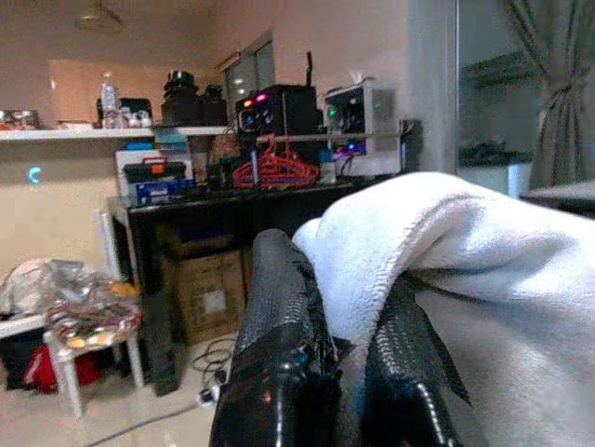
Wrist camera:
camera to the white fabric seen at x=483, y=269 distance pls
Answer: 8cm
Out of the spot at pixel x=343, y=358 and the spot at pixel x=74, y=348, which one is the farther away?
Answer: the spot at pixel x=74, y=348
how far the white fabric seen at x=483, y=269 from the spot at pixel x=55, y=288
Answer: 142cm
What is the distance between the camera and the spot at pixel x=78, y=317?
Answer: 120cm
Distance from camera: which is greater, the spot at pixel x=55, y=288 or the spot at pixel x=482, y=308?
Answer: the spot at pixel x=55, y=288
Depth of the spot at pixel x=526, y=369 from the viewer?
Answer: 8cm
